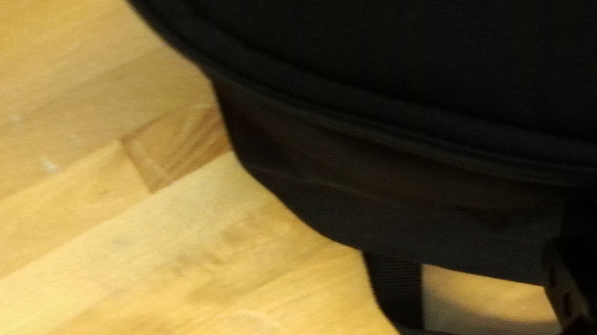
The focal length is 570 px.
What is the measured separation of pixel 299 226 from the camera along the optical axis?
24.0cm

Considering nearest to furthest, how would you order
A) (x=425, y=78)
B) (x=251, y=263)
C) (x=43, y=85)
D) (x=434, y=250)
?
(x=425, y=78) → (x=434, y=250) → (x=251, y=263) → (x=43, y=85)

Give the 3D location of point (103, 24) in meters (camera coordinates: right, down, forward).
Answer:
(-0.083, -0.061, 0.265)

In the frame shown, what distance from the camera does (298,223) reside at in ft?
0.789

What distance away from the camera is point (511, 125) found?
128 mm

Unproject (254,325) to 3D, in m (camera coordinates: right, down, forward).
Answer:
(-0.017, 0.064, 0.231)

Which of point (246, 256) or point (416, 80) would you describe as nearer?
point (416, 80)

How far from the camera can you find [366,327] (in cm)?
22.9

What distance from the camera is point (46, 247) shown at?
0.792 ft

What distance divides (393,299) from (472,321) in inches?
1.37

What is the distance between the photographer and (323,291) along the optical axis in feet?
0.766

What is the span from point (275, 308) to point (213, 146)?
0.073m

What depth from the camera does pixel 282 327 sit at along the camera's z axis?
0.230 m

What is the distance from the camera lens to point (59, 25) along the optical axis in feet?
0.870

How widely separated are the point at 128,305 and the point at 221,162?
0.068 meters

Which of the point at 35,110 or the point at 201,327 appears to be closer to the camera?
the point at 201,327

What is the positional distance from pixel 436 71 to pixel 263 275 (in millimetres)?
133
